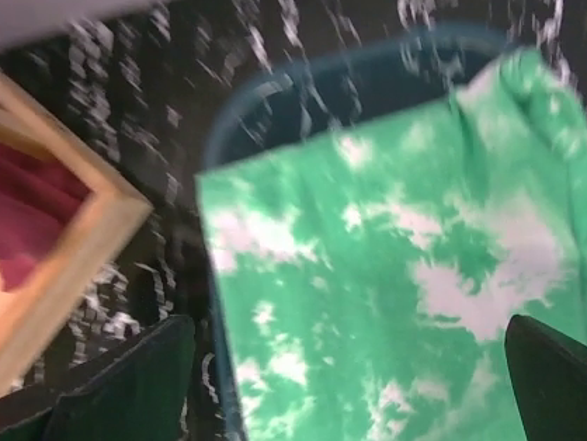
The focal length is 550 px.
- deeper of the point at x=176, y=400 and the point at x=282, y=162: point at x=282, y=162
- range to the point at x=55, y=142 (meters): 0.51
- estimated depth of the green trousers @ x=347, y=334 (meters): 0.34
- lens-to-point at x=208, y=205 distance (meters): 0.37
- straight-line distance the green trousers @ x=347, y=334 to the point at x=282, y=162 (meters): 0.13
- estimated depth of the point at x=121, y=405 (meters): 0.10
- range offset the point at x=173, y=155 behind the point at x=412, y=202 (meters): 0.18
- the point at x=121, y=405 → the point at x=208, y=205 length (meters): 0.27
